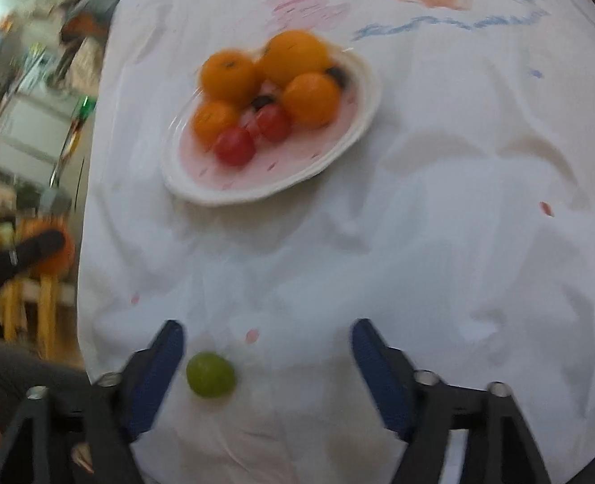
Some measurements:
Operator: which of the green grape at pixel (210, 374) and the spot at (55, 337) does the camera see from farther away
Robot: Depth comparison of the green grape at pixel (210, 374) and the spot at (55, 337): the farther is the spot at (55, 337).
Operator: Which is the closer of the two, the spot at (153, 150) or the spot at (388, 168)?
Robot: Between the spot at (388, 168) and the spot at (153, 150), the nearer to the camera turns out to be the spot at (388, 168).
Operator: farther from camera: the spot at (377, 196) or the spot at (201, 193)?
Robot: Comparing the spot at (201, 193) and the spot at (377, 196), the more distant object is the spot at (201, 193).
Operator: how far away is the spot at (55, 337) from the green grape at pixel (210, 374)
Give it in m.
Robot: The distance from the green grape at pixel (210, 374) to the spot at (55, 337) is 1.536 metres.
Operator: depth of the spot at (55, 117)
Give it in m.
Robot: The distance from the camera to the spot at (55, 117) is 1.613 metres.
